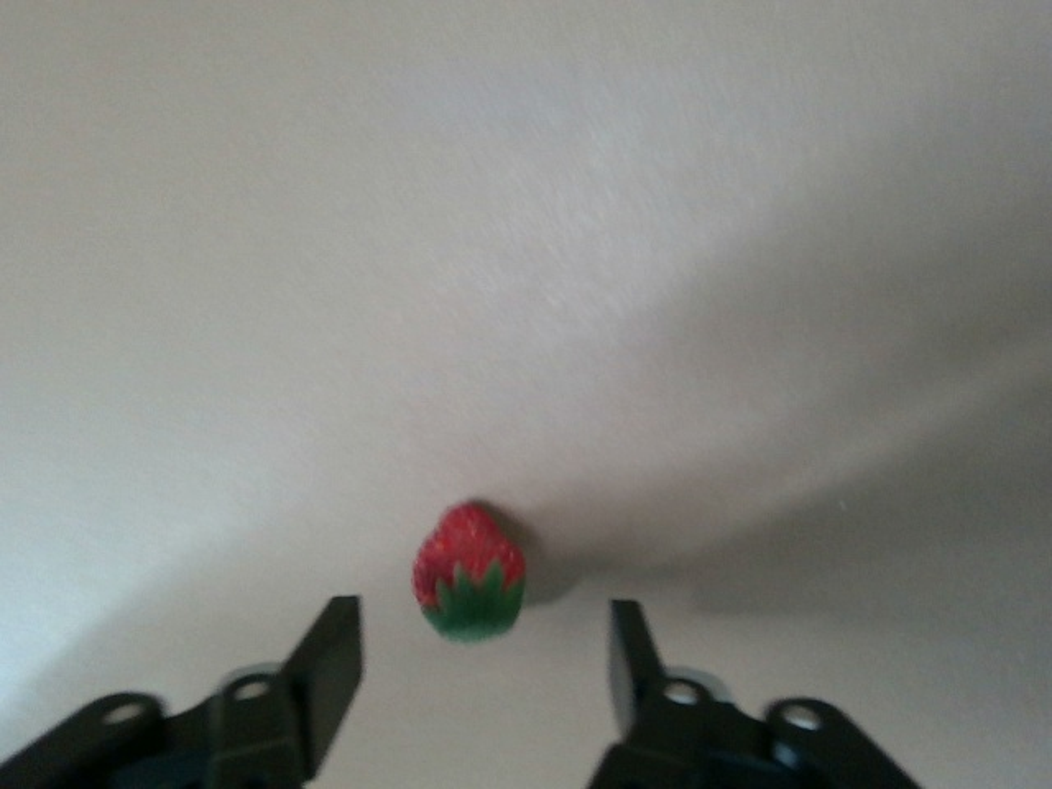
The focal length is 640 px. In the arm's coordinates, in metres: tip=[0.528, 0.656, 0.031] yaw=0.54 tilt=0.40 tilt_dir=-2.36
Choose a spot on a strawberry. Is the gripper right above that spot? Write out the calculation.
Strawberry: pixel (469, 571)
Going straight down, the gripper lands at: (523, 585)
Offset right in the picture ≈ -0.014 m
Offset up in the picture ≈ 0.006 m
Picture right, in the arm's axes = (cos(yaw), sin(yaw)) = (cos(0.54), sin(0.54)) = (0.858, 0.514)
Picture up, in the arm's axes = (-sin(yaw), cos(yaw)) = (-0.514, 0.858)
Move = offset right × picture right + offset up × picture up = -0.014 × (0.858, 0.514) + 0.006 × (-0.514, 0.858) = (-0.015, -0.002) m
Goal = tip + move = (0.528, 0.656) + (-0.015, -0.002) = (0.513, 0.654) m
Distance to move = √((-0.015)² + (-0.002)²) = 0.015 m
Lined up (within 0.02 m)? 0.015 < 0.02, so yes
